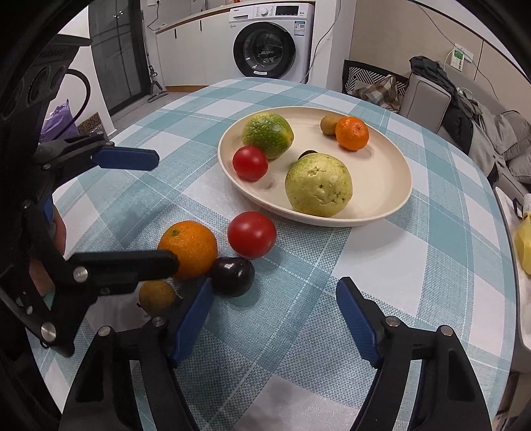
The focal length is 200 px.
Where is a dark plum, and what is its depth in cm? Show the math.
Pixel: (232, 277)
Edges: (207, 276), (254, 277)
Size in the image = sqrt((254 - 207)^2 + (277 - 276)^2) = 47 px
Actual size: about 2.8 cm
Distance from the camera = focal length * actual size / size in the image = 200 * 2.8 / 47 = 11.9 cm
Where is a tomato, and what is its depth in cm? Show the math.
Pixel: (251, 234)
Edges: (234, 217), (268, 251)
Size in the image = sqrt((268 - 234)^2 + (251 - 217)^2) = 48 px
Actual size: about 3.1 cm
Distance from the camera = focal length * actual size / size in the image = 200 * 3.1 / 48 = 12.9 cm
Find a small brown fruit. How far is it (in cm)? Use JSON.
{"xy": [157, 297], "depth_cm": 10.1}
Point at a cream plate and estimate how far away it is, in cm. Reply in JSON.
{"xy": [395, 172], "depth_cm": 18.5}
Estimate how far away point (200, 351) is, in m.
0.103
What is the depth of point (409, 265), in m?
0.139
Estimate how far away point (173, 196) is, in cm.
17.6
